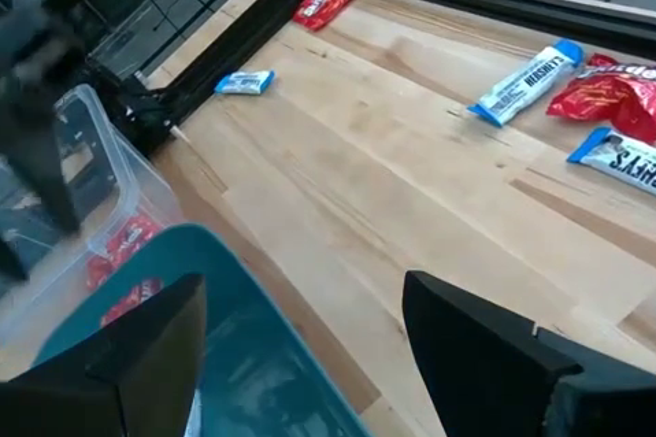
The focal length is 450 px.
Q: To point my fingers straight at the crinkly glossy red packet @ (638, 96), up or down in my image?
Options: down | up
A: up
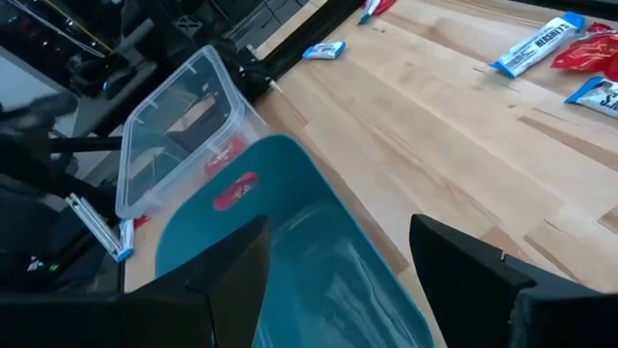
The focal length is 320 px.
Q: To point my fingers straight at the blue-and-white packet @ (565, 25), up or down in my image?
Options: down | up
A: up
